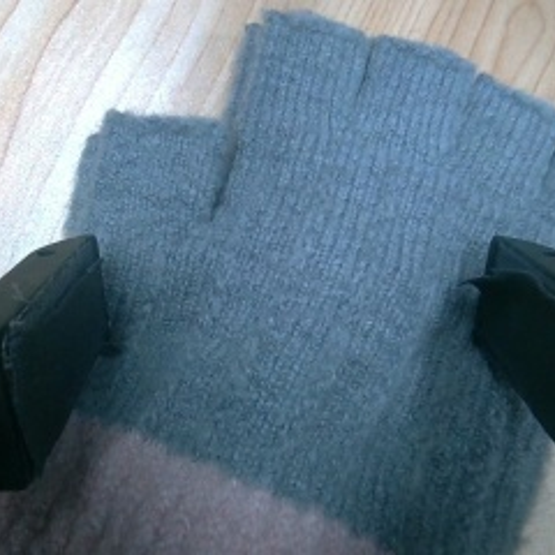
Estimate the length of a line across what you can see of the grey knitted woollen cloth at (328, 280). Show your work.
Actual span ≈ 9.5 cm
Endpoints: (245, 479), (428, 47)
Span in the image = √((428 − 245)² + (479 − 47)²) = 469 px
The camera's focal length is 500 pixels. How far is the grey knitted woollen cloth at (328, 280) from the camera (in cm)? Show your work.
Depth = focal length × actual span ÷ span in the image = 500 × 9.5 ÷ 469 = 10.1 cm
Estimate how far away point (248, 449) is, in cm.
8.7
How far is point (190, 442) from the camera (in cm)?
8.7
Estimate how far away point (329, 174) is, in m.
0.10
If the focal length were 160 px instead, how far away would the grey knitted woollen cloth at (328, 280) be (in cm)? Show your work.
Depth = focal length × actual span ÷ span in the image = 160 × 9.5 ÷ 469 = 3.2 cm
